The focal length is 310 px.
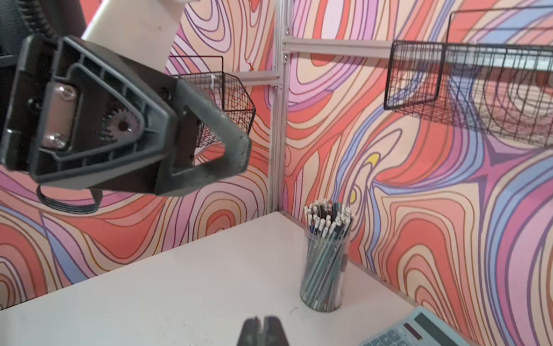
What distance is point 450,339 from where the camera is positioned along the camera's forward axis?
54.2cm

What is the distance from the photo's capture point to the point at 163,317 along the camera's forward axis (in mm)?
583

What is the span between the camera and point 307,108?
84.4 cm

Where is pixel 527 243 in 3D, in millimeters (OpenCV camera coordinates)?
(396, 103, 527)

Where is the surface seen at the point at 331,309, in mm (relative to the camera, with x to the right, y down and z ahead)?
(102, 243, 621)

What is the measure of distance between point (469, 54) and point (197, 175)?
51.0 centimetres

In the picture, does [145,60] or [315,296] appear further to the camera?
[315,296]

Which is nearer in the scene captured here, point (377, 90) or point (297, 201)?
point (377, 90)

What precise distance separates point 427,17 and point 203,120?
0.562 metres

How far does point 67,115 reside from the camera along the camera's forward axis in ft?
0.482

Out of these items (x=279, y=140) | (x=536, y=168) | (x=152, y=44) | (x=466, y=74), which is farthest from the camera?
(x=279, y=140)

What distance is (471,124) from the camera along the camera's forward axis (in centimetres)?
55.2

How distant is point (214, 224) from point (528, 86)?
2.437 feet

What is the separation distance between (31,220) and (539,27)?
930 millimetres

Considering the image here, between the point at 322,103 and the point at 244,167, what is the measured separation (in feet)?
2.246

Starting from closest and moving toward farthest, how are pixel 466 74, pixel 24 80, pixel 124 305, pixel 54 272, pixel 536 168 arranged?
pixel 24 80 → pixel 536 168 → pixel 466 74 → pixel 124 305 → pixel 54 272

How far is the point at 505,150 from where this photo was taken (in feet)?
1.729

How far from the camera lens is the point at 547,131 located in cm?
47.8

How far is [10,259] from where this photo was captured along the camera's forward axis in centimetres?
60.5

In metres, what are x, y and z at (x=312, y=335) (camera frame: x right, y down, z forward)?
(0.061, 0.266, 0.572)

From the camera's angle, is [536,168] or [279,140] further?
[279,140]

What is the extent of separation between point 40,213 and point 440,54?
2.652 ft

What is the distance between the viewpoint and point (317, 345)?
0.554m
